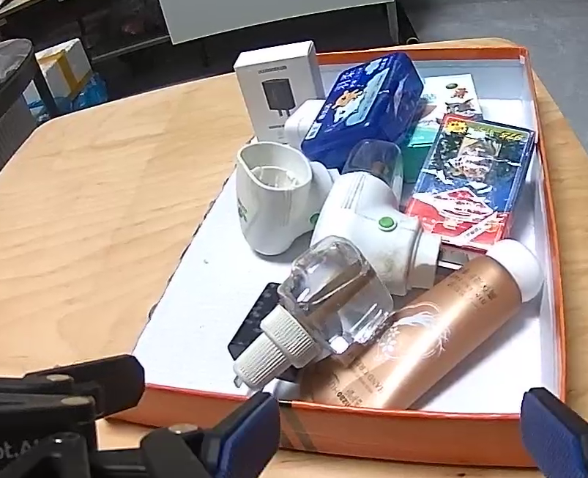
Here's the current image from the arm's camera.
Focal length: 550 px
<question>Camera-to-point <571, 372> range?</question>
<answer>Its depth is about 9.3 in.</answer>
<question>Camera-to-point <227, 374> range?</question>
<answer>Its depth is about 11.4 in.</answer>
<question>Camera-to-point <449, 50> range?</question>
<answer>Its depth is about 16.6 in.</answer>
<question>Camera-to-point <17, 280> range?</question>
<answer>Its depth is about 15.9 in.</answer>
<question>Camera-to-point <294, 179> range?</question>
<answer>Its depth is about 13.3 in.</answer>
